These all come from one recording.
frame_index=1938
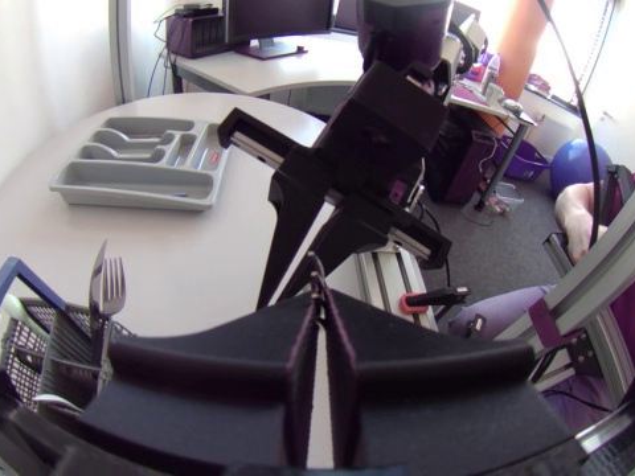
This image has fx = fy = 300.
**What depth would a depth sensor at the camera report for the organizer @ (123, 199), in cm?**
45.1 centimetres.

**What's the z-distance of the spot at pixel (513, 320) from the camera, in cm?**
57.2 centimetres.

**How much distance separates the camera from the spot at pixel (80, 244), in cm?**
40.5 centimetres.

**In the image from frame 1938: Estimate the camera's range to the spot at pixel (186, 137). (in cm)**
58.8 centimetres.

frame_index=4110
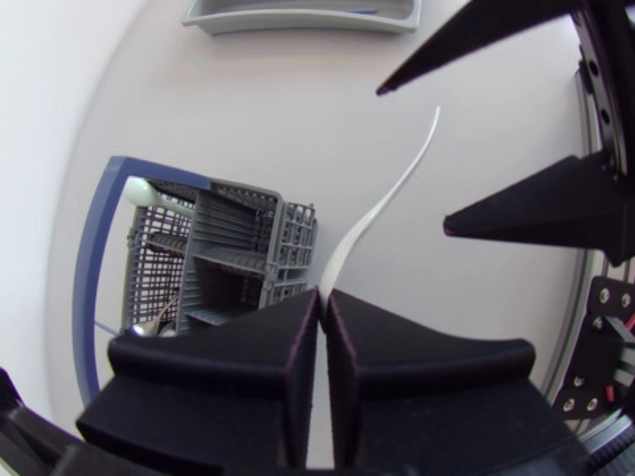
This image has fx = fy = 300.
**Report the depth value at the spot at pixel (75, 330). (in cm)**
12.8 centimetres.

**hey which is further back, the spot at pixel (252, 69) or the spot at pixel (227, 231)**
The spot at pixel (252, 69).

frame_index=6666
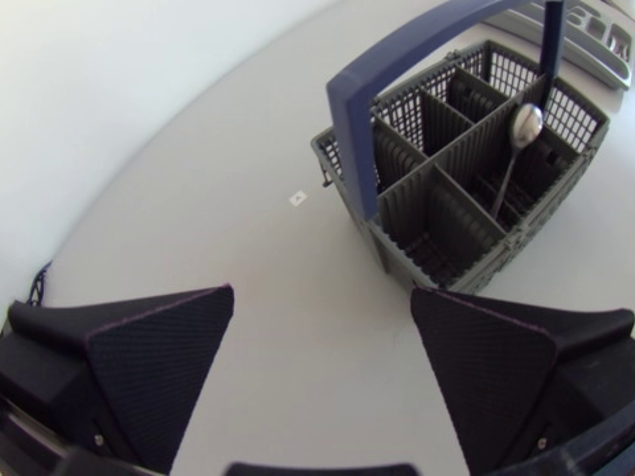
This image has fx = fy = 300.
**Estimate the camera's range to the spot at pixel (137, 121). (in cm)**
49.0 centimetres.

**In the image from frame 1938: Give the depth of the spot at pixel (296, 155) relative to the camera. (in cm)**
15.9 centimetres.

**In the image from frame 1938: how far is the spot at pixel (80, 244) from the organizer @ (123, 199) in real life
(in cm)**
11.8 centimetres.

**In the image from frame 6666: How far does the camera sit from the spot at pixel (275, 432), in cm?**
24.9 centimetres.

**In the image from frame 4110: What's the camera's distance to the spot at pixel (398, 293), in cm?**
29.5 centimetres.

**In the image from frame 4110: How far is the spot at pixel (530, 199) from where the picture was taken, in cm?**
10.3 centimetres.

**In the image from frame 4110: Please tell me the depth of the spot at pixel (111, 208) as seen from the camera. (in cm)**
13.9 centimetres.

